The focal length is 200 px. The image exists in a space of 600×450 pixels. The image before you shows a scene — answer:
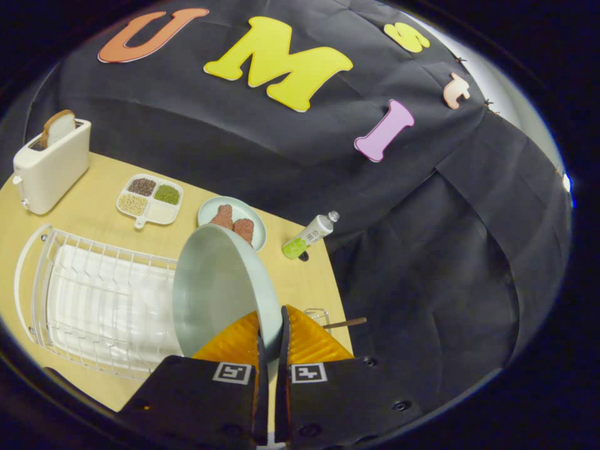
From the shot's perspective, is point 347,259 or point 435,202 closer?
point 435,202

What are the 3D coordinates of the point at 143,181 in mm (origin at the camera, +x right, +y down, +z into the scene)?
(-456, -154, 449)

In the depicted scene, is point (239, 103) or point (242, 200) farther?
point (242, 200)

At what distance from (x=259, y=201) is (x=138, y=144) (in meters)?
0.519

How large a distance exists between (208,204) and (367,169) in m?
0.616

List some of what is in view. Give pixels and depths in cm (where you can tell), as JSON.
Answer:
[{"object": "brown handle", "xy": [346, 323], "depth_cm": 38.0}, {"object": "dish rack", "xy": [84, 300]}, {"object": "tube", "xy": [310, 235], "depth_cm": 56.0}, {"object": "wire basket", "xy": [317, 314]}, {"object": "small plate", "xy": [239, 212], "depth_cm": 61.8}, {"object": "divided tray", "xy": [150, 199], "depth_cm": 42.8}]

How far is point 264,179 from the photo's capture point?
69.6 centimetres

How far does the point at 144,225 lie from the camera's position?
15.13 inches

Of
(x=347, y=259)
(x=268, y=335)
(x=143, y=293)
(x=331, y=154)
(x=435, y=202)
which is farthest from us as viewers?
(x=347, y=259)

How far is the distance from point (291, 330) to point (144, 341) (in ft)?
1.069

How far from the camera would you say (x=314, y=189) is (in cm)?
78.6

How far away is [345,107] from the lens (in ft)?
1.772

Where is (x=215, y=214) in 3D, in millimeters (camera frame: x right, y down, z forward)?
(-244, -36, 553)

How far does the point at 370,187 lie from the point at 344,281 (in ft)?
2.008

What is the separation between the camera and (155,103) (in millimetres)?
344

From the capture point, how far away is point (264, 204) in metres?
0.791

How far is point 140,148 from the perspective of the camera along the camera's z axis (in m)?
0.439

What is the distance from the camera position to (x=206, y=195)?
61.2 centimetres
